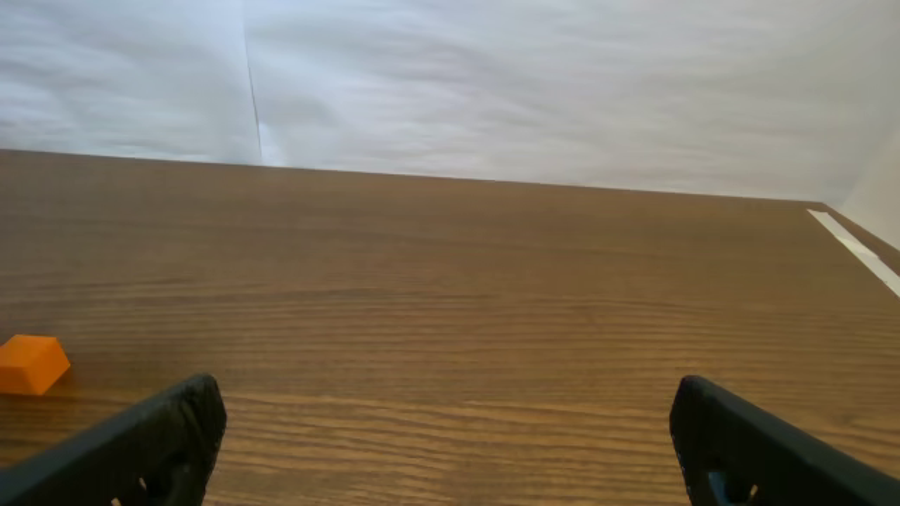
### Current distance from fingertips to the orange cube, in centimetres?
I'd put it at 32.4 centimeters.

